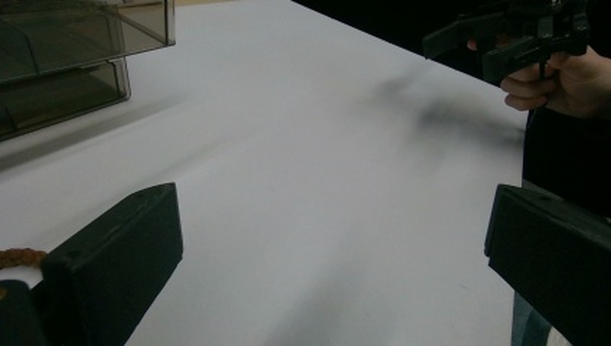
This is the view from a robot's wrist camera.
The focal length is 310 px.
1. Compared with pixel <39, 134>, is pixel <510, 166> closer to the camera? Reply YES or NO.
NO
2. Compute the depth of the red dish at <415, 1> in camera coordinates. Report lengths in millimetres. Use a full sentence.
I'd need a view that shows the red dish, and this one doesn't.
